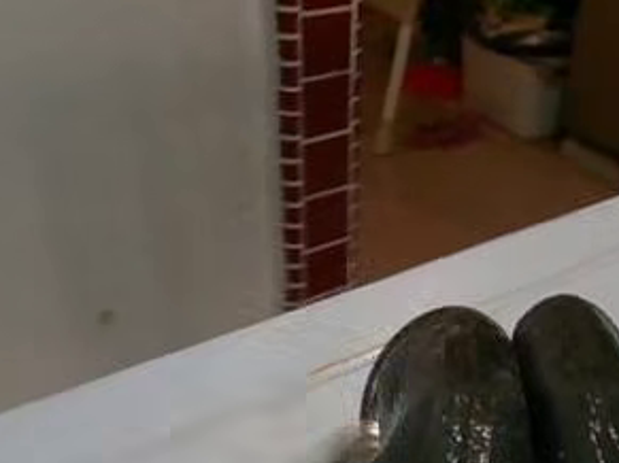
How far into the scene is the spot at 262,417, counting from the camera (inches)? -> About 9 inches.
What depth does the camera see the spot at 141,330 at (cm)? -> About 77 centimetres.
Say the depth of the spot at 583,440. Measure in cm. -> About 6 centimetres.
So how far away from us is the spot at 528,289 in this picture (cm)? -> About 28 centimetres.
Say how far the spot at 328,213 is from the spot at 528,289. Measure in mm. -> About 494 millimetres.
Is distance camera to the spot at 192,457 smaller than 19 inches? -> Yes.
